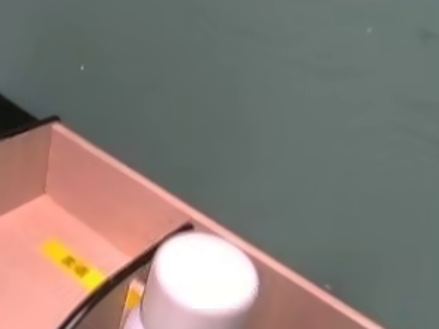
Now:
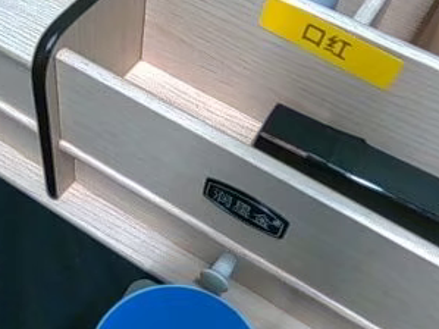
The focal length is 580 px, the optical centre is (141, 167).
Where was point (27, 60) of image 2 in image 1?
out of view
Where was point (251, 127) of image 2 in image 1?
out of view
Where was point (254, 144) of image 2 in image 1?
out of view
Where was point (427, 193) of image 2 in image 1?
out of view
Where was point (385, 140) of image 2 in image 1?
out of view
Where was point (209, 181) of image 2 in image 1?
out of view
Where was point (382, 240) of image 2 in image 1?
out of view
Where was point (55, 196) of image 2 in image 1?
out of view
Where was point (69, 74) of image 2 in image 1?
out of view
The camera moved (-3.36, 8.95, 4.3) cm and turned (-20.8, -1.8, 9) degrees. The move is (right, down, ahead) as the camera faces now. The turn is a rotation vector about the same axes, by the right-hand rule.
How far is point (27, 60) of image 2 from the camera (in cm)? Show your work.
In image 1: out of view, so can't triangulate
Estimated depth ≈ 20.3 cm
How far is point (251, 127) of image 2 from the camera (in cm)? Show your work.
In image 1: out of view, so can't triangulate
Estimated depth ≈ 23.5 cm
